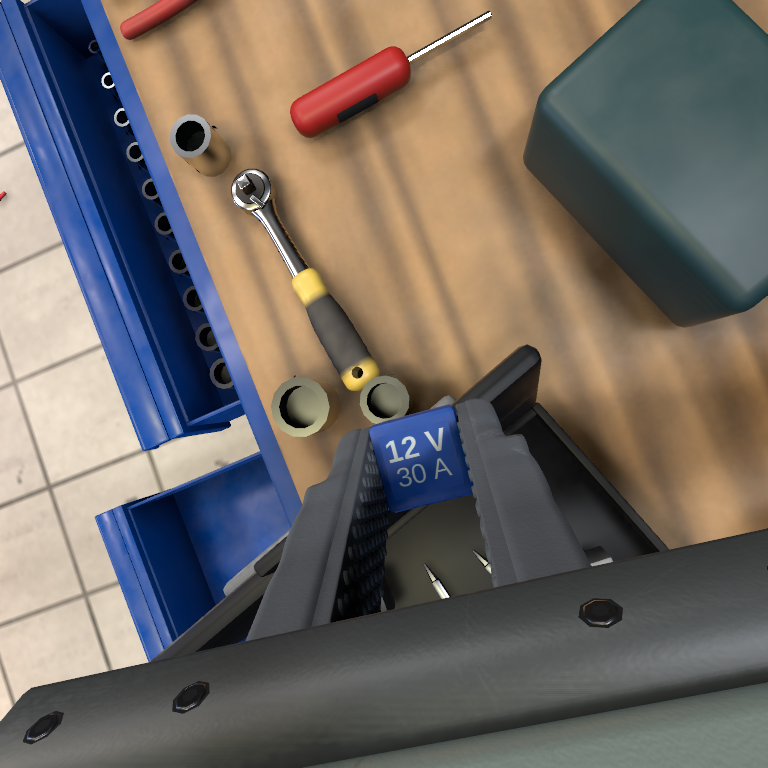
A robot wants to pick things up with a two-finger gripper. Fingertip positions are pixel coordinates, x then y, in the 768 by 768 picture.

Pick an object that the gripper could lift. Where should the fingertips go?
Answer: [[185, 178], [230, 126]]

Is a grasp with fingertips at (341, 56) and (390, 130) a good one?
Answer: Yes

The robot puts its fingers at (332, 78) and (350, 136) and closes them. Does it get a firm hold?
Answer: Yes

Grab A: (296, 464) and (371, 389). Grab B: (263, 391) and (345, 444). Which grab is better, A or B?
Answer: B

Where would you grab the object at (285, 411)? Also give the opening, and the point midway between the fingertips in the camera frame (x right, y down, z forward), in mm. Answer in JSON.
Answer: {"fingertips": [[307, 364], [314, 447]], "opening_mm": 65, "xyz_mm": [-58, 17, 438]}

